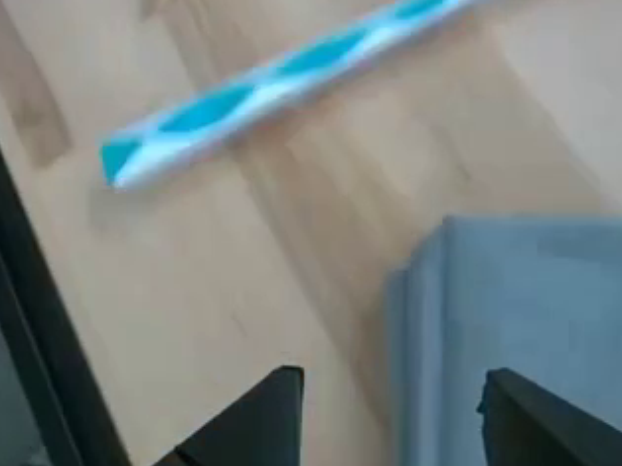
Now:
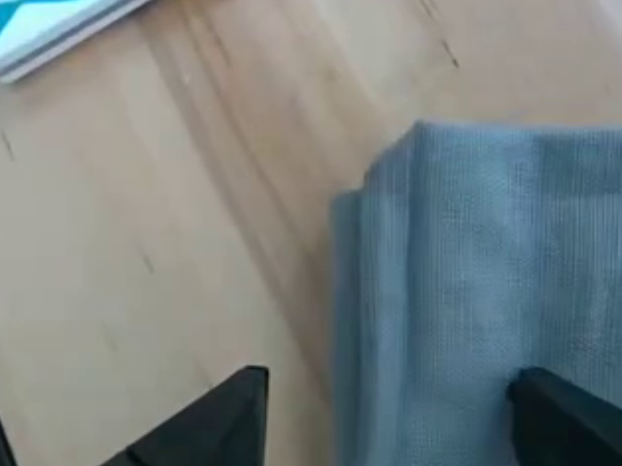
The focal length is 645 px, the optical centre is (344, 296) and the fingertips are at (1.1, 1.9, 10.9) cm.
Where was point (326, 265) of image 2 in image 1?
[382, 321]
